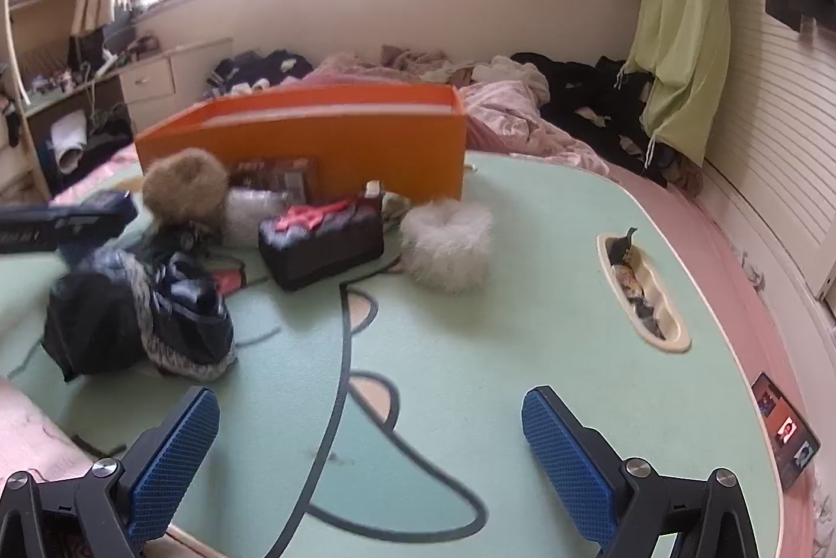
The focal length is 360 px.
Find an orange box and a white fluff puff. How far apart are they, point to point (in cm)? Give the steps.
Orange box: pixel (400, 137), depth ≈ 19.7 cm
White fluff puff: pixel (446, 236), depth ≈ 16.1 cm
Difference in the image plane ≈ 6.5 cm
Depth difference = 19.7 − 16.1 = 3.6 cm
Total distance = √(difference in the image plane² + depth difference²) = √(6.5² + 3.6²) = 7.4 cm
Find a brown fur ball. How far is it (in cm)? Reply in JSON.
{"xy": [186, 187], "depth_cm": 17.7}
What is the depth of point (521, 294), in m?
0.166
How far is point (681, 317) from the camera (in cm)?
14.1
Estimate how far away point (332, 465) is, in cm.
10.4
